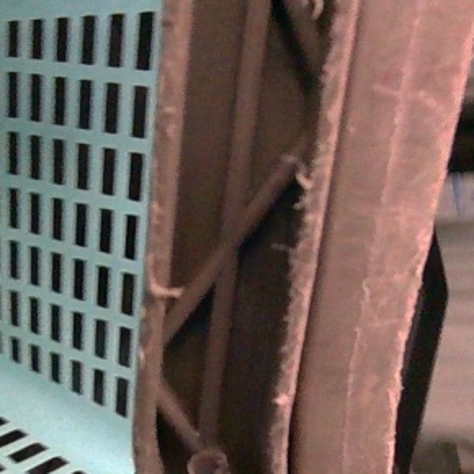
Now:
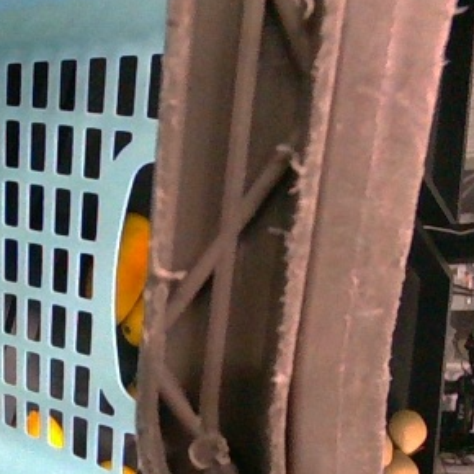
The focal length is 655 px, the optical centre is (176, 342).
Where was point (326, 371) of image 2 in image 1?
moved
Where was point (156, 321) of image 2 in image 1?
moved
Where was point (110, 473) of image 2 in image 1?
out of view
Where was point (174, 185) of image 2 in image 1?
moved
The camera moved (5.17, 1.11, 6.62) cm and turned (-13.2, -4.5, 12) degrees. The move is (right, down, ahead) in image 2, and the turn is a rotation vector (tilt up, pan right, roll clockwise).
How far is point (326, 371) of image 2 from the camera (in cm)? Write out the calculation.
Same point in image 1: it moved, so can't triangulate
Estimated depth ≈ 7.3 cm
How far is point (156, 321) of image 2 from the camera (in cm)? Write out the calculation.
Same point in image 1: it moved, so can't triangulate
Estimated depth ≈ 7.3 cm
